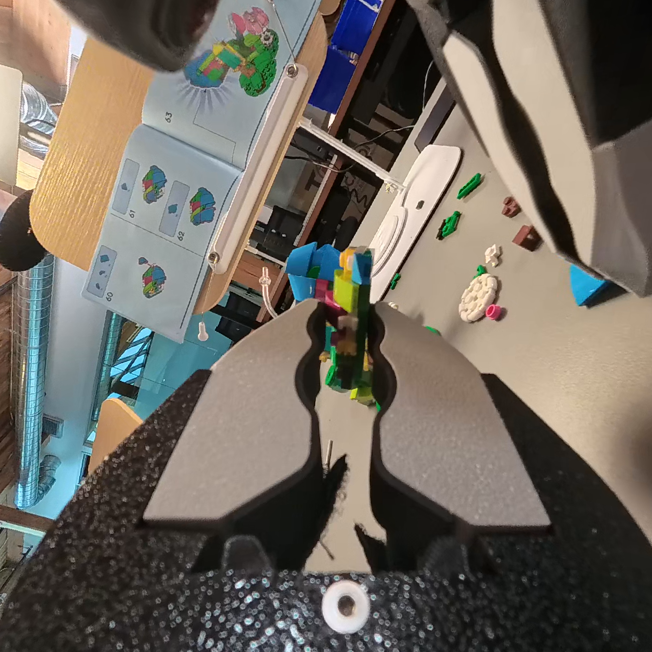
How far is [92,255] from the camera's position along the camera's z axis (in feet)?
1.440

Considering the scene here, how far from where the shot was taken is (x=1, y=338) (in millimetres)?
4909

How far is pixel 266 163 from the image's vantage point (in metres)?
0.395

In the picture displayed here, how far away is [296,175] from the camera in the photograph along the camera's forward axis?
12.648ft

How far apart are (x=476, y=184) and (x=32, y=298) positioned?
4.429 metres

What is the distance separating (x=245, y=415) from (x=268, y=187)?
36.5 cm

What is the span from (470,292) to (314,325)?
139mm

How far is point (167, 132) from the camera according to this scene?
1.355 feet

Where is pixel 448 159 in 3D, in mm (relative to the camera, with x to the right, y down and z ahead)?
(117, -154, 366)

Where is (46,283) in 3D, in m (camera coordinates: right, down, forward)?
(-2.566, -0.384, 3.778)

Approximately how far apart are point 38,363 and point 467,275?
17.081ft

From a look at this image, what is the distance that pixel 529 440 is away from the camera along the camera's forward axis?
0.075m

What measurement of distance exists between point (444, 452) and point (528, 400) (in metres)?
0.098

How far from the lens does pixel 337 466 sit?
12.34 inches

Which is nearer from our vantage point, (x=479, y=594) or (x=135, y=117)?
(x=479, y=594)

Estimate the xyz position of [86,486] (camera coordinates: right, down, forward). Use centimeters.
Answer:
(-4.1, 2.8, 6.9)

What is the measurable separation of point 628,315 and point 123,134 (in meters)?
0.473

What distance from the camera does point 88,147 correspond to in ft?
1.419

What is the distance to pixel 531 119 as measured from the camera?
0.098 meters
